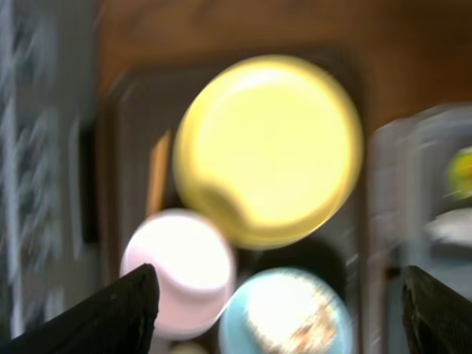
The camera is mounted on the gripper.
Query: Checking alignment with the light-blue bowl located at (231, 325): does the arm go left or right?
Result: Left
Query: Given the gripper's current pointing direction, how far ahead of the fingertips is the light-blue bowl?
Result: 6.7 inches
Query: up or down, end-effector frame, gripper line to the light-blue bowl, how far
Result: 8.5 inches down
